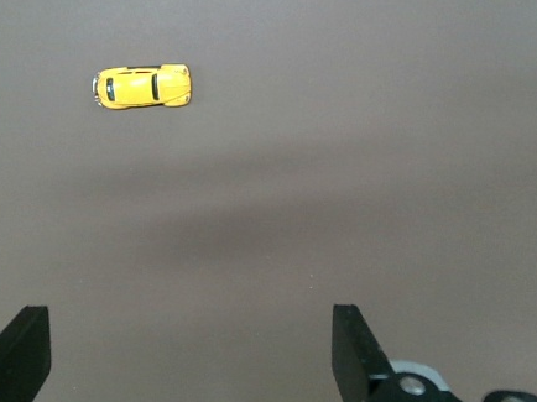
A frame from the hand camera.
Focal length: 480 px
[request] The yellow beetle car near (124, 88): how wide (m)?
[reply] Approx. 0.045 m
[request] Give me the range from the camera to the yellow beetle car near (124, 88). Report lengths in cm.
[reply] Approx. 53.6 cm
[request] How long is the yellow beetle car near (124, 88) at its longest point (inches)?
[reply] Approx. 4.4 in
